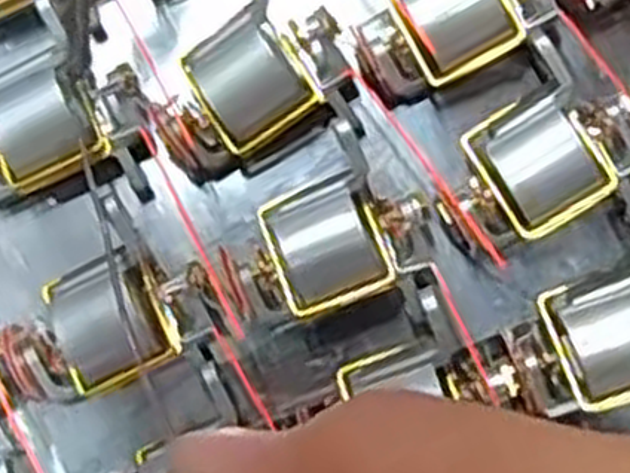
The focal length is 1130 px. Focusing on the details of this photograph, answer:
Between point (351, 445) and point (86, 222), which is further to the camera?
point (86, 222)

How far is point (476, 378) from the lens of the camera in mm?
172

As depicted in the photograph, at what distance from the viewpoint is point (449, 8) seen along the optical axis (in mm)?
174

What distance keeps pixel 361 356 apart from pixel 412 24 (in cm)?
5.2

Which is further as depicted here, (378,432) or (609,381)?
(609,381)

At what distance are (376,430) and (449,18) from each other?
8.2 centimetres

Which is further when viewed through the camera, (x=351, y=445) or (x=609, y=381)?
(x=609, y=381)

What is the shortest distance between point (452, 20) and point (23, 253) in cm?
7.9

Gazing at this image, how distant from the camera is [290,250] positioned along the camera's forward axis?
0.172 metres

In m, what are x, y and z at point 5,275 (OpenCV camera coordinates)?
(-0.051, 0.007, 0.185)

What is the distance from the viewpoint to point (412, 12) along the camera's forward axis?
17.4 cm

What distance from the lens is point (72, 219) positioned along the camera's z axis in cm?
18.2

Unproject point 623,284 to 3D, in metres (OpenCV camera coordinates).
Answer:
(0.046, 0.007, 0.170)

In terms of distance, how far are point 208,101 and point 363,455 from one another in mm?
79

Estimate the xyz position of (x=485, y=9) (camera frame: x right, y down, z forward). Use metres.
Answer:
(0.026, -0.035, 0.173)

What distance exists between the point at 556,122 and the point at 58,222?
0.265 ft

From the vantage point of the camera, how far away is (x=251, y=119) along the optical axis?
17.4 cm

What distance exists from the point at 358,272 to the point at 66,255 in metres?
0.048

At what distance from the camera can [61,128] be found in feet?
0.568

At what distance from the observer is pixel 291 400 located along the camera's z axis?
18.1 cm

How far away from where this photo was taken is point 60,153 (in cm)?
17.3
